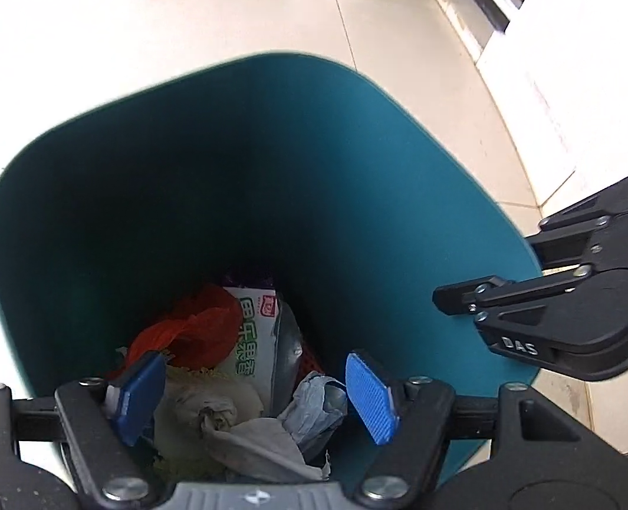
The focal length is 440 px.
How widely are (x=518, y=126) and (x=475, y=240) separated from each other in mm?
603

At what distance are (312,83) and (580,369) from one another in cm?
22.6

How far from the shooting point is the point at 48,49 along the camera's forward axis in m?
0.613

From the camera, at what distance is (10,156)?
494mm

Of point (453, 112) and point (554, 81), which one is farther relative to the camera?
point (453, 112)

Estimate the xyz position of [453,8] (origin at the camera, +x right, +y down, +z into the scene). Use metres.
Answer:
(0.353, -0.586, 0.898)

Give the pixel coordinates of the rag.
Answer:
(262, 442)

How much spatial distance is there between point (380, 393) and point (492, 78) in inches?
33.37

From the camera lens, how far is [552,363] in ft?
0.463

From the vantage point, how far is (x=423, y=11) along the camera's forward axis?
0.944 metres

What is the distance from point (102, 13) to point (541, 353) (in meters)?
0.896

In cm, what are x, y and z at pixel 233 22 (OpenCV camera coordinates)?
(-14.2, -44.7, 74.3)

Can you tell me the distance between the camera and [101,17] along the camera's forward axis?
2.246ft

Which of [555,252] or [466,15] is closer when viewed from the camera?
[555,252]

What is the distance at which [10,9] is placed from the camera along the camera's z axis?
0.662 meters

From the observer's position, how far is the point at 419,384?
10.3 cm

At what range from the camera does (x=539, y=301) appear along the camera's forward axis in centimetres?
16.1

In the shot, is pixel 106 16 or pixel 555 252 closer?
pixel 555 252
